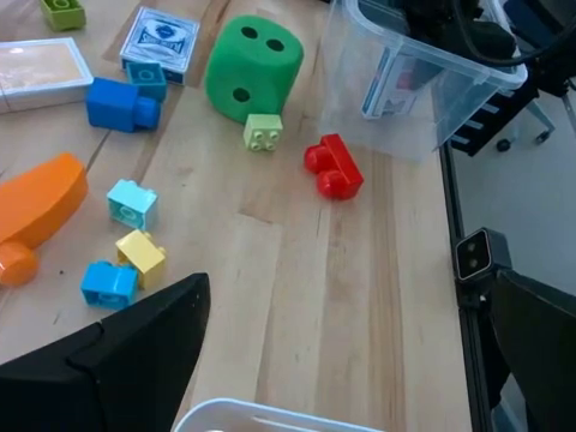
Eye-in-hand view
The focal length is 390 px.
> Depth of the point at (93,167) from the viewer (m)? Reply in plain English.
The depth is 0.346 m.
> Depth of the point at (244,55) from the viewer (m)? Reply in plain English.
The depth is 0.361 m.
> Depth of the point at (329,149) from the viewer (m)? Reply in plain English.
The depth is 0.396 m.
> Depth of the point at (388,232) from the viewer (m)? Reply in plain English.
The depth is 0.398 m.
> Depth of the point at (179,108) from the viewer (m)? Reply in plain English.
The depth is 0.408 m.
> Depth of the point at (526,150) from the viewer (m)? Reply in plain English.
The depth is 2.162 m.
> What depth would a depth sensor at the camera report for the point at (190,63) (m)? Reply in plain English.
Somewhere near 0.448 m.
> I want to know how far the point at (190,63) is from the point at (179,108). In m, please. Reply in plain English.
My estimate is 0.074 m.
